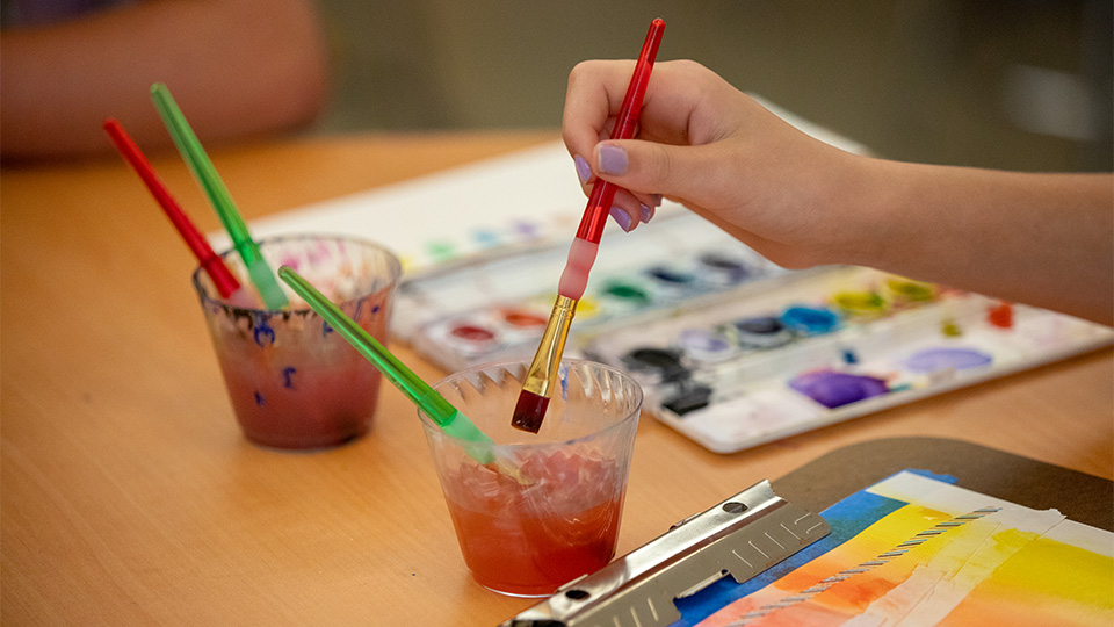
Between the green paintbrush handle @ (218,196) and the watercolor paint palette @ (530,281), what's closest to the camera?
the green paintbrush handle
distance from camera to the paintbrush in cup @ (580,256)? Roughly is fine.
58 centimetres
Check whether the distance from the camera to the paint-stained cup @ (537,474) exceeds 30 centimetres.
yes
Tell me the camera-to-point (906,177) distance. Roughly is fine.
66 centimetres
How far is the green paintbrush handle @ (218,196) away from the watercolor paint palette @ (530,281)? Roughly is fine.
19 centimetres
